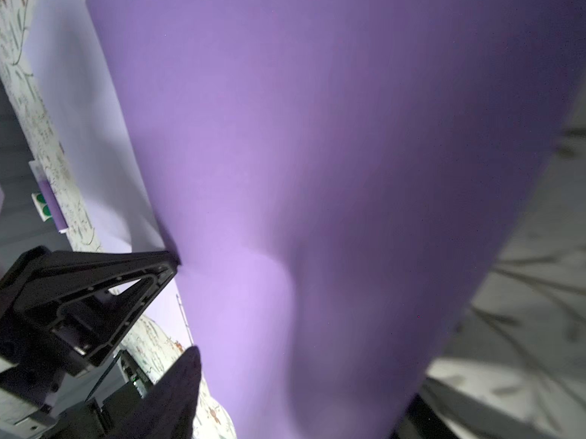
> Depth reading at pixel (x=312, y=274) in centimeters? Number only.
9.5
> Which one is less deep in the scene, pixel (x=511, y=347) or pixel (x=230, y=294)?
pixel (x=511, y=347)
> What's the z-distance of pixel (x=417, y=329) from the camera in centimeters? Number only.
8.0
> what depth is pixel (x=341, y=48) at
I need it in centimeters. Number only.
5.9
> Range to pixel (x=305, y=296) in centimeters? Number only.
10.2
> Checking: how far is pixel (x=545, y=245) from my camera right now in centimeters? Number only.
5.5
